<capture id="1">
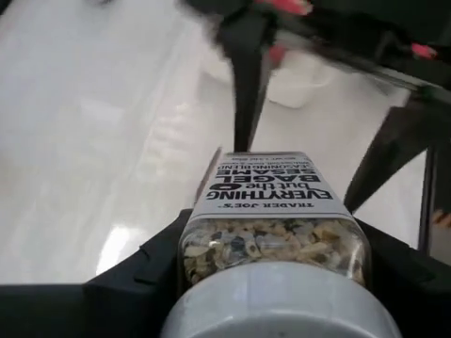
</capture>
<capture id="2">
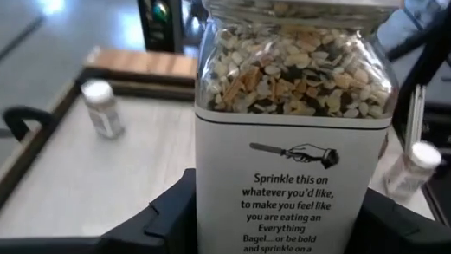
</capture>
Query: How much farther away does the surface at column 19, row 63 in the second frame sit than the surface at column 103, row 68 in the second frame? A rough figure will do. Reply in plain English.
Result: The depth of the surface at column 19, row 63 in the second frame minus the depth of the surface at column 103, row 68 in the second frame comes out to 1382mm.
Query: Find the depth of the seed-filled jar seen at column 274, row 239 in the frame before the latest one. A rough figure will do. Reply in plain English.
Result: The distance from the camera to the seed-filled jar seen at column 274, row 239 in the frame before the latest one is 70mm.
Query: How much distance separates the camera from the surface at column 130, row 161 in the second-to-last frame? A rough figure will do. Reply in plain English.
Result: The distance between the lens and the surface at column 130, row 161 in the second-to-last frame is 437mm.
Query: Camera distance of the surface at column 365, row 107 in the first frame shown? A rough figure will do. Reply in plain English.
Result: By my estimate, the surface at column 365, row 107 in the first frame shown is 522mm from the camera.
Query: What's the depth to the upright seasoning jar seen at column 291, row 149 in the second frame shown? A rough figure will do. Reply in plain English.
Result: The photo places the upright seasoning jar seen at column 291, row 149 in the second frame shown at a depth of 64mm.
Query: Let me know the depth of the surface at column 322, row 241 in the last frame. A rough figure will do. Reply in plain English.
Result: By my estimate, the surface at column 322, row 241 in the last frame is 75mm from the camera.
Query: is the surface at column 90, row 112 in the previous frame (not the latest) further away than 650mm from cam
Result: No.
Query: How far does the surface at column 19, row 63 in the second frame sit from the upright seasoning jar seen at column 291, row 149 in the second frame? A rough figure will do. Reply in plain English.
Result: The straight-line distance between the upright seasoning jar seen at column 291, row 149 in the second frame and the surface at column 19, row 63 in the second frame is 2558mm.
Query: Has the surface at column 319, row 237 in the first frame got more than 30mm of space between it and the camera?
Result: Yes.
